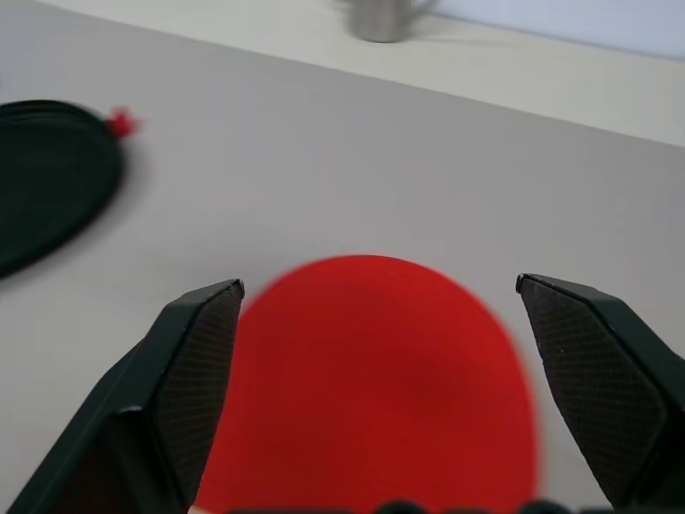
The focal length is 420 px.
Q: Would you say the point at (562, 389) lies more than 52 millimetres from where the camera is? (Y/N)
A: Y
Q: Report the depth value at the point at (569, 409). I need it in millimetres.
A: Maybe 82 millimetres.
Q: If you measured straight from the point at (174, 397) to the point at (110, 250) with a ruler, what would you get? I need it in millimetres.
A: Best guess: 218 millimetres.
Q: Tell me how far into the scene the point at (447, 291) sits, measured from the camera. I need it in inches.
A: That's 9.1 inches.
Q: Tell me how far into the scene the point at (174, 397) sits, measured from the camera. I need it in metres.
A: Roughly 0.064 metres.
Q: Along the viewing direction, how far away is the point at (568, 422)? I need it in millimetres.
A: Approximately 82 millimetres.
